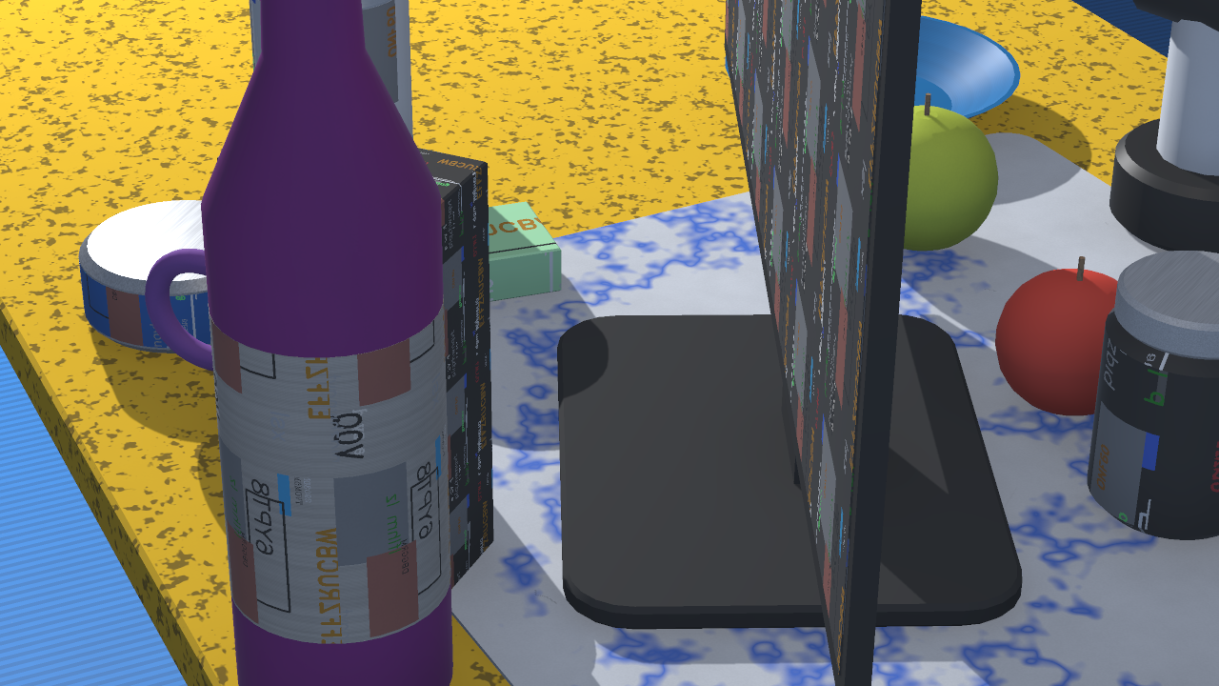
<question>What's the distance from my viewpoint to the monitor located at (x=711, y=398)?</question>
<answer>1.052 m</answer>
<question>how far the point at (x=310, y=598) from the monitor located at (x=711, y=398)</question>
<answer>0.256 m</answer>
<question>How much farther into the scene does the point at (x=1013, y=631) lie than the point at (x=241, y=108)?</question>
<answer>0.135 m</answer>
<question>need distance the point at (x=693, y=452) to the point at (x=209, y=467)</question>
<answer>0.193 m</answer>
